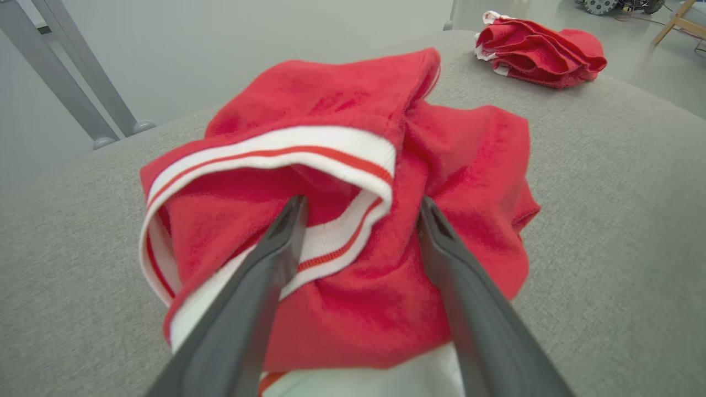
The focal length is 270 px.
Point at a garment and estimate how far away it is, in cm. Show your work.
Pixel: (540, 55)
Edges: (476, 39), (604, 67)
Apparent size = sqrt((604 - 476)^2 + (67 - 39)^2) = 131 px
Physical size: about 14.6 cm
Distance = focal length * physical size / apparent size = 270 * 14.6 / 131 = 30.1 cm
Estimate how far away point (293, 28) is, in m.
0.604
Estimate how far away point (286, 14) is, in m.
0.577
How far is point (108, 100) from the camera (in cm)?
46.9
